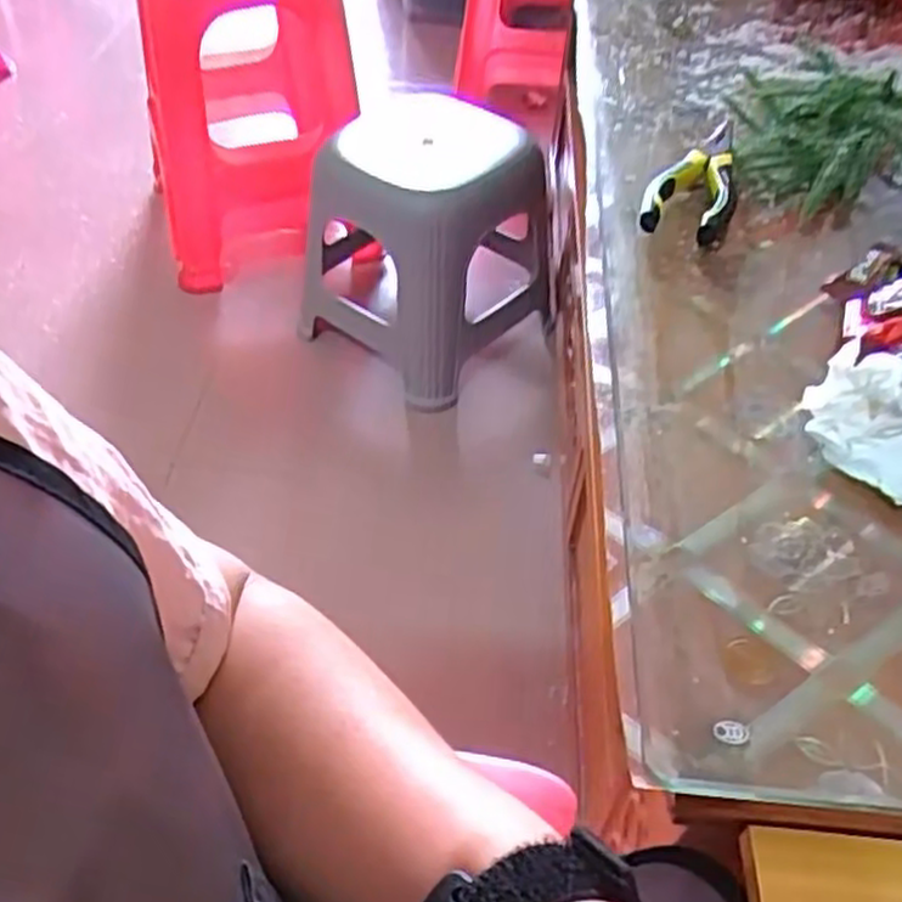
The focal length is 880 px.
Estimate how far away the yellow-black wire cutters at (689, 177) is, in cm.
60.3
